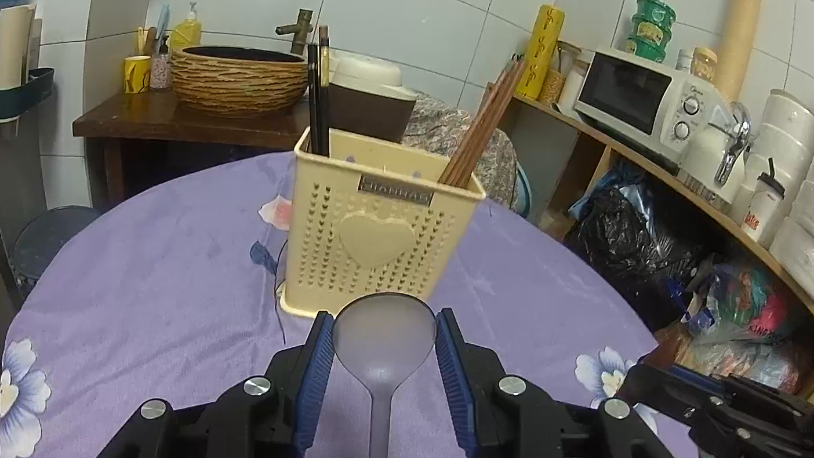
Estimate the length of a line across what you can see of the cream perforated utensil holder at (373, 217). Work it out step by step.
True span ≈ 12.9 cm
Edge pixels: (292, 220), (461, 236)
Apparent span = √((461 - 292)² + (236 - 220)²) = 170 px
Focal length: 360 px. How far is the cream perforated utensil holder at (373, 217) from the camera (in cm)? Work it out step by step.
Depth = focal length · true span / apparent span = 360 · 12.9 / 170 = 27.3 cm
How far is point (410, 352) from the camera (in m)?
0.114
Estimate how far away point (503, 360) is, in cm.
32.3
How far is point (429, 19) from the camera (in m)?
1.089
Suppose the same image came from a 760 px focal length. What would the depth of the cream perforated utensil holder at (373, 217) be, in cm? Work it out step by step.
Depth = focal length · true span / apparent span = 760 · 12.9 / 170 = 57.7 cm
